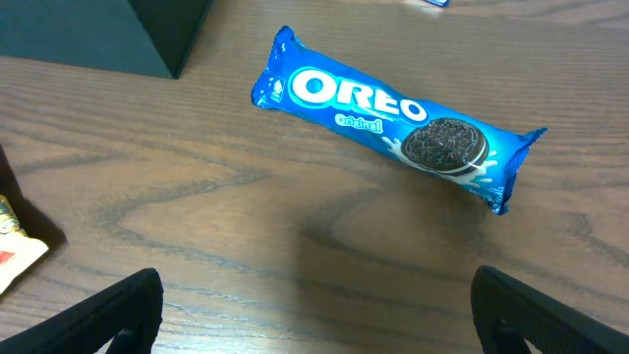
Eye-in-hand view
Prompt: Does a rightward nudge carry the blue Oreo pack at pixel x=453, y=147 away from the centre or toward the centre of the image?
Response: away from the centre

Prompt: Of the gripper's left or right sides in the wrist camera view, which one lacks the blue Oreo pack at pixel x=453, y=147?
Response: left

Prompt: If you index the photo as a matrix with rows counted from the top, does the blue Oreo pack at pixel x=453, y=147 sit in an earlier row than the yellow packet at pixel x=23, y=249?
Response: yes

